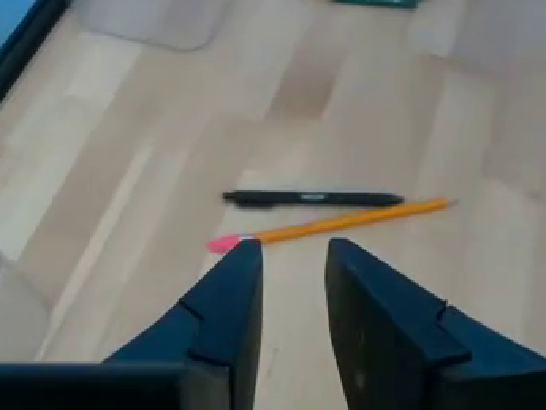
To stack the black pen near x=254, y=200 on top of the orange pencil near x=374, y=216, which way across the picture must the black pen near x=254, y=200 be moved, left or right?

Right

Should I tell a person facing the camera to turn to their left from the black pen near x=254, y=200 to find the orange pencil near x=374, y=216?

Yes

